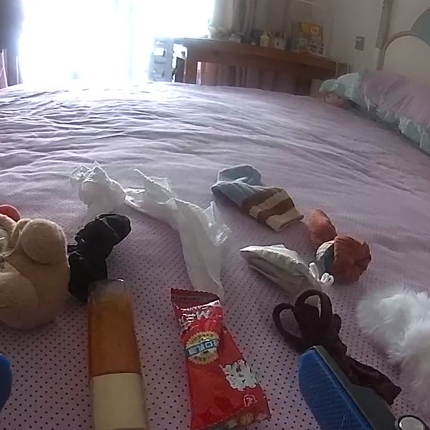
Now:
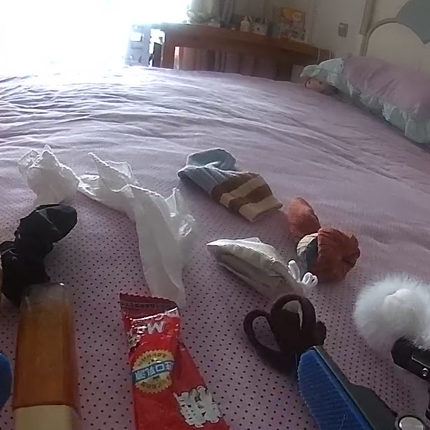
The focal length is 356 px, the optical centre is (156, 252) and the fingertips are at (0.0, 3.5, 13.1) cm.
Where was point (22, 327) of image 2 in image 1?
[90, 315]
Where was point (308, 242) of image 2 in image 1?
[326, 248]
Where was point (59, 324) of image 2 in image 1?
[121, 313]
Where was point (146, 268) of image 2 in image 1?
[190, 269]
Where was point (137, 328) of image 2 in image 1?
[187, 315]
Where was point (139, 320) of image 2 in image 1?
[188, 309]
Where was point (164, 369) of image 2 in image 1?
[212, 346]
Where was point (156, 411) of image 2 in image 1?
[206, 378]
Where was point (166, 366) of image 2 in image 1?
[214, 344]
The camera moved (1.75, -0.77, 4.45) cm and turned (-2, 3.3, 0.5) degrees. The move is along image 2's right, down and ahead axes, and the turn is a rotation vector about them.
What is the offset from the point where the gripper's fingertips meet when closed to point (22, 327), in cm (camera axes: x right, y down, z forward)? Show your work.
Match in image 1: (90, 315)
Lens distortion: too large to triangulate
Depth by eye ≈ 17.6 cm
Right of the camera ≈ -7.1 cm
Down from the camera ≈ 4.0 cm
Offset = (right, down, depth) - fingertips = (-7.1, 4.0, 17.6) - (0.0, 3.5, 13.1) = (-7.1, 0.5, 4.5) cm
Between the fingers? no
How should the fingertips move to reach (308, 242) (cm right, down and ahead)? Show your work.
Match in image 1: (326, 248)
Lens distortion: too large to triangulate
Depth by eye ≈ 26.1 cm
Right of the camera ≈ 11.9 cm
Down from the camera ≈ -0.8 cm
Offset = (right, down, depth) - fingertips = (11.9, -0.8, 26.1) - (0.0, 3.5, 13.1) = (11.9, -4.3, 13.0) cm
Between the fingers? no
